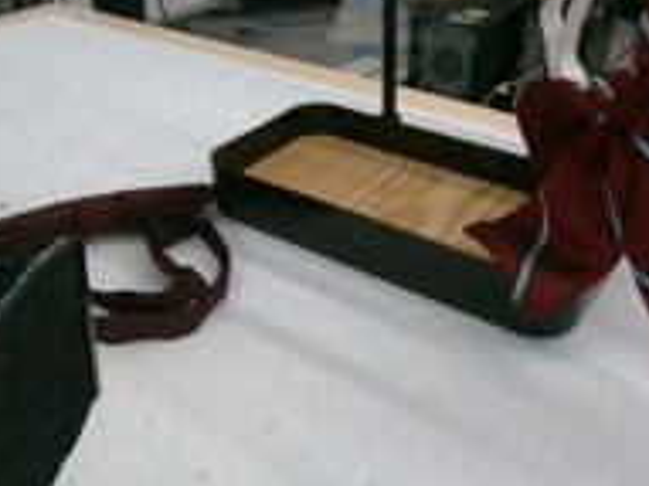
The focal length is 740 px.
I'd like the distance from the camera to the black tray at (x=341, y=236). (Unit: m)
0.340 meters
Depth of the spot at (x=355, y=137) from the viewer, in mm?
434 millimeters
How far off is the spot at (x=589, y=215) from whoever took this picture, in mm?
280 millimeters
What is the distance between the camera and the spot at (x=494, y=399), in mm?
273 millimeters
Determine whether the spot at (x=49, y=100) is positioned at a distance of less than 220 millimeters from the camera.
No
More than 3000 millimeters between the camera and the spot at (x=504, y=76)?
No
